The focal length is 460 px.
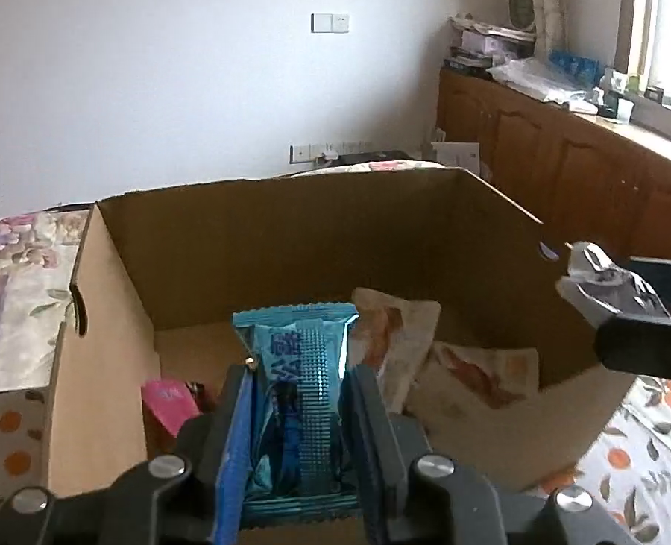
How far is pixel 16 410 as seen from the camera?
0.273 m

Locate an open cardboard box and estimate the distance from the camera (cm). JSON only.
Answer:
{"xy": [130, 305], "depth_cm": 30.9}

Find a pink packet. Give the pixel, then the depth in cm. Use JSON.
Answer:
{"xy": [171, 405], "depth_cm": 26.2}

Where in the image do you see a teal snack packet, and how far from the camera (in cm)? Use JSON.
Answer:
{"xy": [302, 364], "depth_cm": 12.1}

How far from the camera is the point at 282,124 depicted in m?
1.929

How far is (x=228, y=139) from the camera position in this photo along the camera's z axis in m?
1.877

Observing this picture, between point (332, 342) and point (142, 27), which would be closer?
point (332, 342)

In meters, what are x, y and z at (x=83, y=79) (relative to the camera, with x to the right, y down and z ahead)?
(-0.984, -0.764, 1.496)

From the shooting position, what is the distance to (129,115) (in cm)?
165.0

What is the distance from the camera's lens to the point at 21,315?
27.40 inches

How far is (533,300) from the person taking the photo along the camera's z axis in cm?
31.6

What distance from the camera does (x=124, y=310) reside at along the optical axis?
0.288 meters

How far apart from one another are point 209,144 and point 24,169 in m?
0.829

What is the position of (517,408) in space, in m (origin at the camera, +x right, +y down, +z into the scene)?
(0.072, 0.054, 0.166)

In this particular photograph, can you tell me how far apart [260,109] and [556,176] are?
123.8 cm

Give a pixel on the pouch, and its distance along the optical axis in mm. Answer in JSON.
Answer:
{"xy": [600, 282], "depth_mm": 139}

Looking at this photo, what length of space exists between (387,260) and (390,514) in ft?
1.101

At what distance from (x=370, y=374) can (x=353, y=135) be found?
6.827 ft

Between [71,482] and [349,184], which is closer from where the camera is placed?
[71,482]

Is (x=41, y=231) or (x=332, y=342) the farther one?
(x=41, y=231)

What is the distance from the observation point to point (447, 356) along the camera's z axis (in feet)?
1.103
